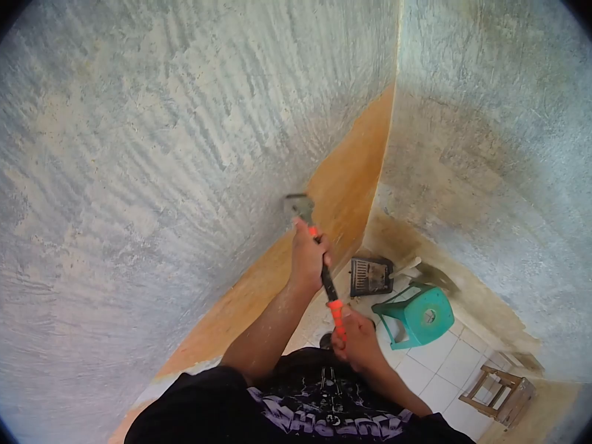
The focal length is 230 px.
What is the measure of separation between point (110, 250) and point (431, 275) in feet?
4.361

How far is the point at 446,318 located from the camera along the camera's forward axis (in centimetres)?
85.2

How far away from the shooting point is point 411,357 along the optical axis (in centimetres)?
119.4

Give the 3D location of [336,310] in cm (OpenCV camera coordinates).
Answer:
(7.1, 15.3, 36.9)

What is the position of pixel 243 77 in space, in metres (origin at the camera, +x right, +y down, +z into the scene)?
(-0.053, -0.148, 0.195)

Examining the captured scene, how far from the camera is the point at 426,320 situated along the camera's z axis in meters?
0.876

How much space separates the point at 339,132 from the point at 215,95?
0.288 meters

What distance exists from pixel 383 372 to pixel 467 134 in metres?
0.554

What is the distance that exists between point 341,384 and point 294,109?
0.465 meters

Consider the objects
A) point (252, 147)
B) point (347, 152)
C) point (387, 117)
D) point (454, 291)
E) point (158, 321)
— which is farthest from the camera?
point (454, 291)

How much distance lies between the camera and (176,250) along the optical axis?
0.876 feet

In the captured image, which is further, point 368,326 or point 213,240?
point 368,326

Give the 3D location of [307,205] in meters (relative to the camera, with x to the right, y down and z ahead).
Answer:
(0.021, -0.032, 0.435)

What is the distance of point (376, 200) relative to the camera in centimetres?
99.9

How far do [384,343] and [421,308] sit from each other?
0.528 meters

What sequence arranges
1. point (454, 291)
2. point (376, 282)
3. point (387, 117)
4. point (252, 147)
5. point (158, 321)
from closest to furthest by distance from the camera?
1. point (252, 147)
2. point (158, 321)
3. point (387, 117)
4. point (454, 291)
5. point (376, 282)

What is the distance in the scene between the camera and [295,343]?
1.415 m

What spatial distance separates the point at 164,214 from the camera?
0.729ft

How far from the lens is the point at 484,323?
90.1 cm

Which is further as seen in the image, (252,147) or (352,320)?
(352,320)

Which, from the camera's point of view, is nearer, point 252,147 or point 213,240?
point 252,147

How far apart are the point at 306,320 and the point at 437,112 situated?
4.563 ft

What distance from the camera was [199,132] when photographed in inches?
7.83
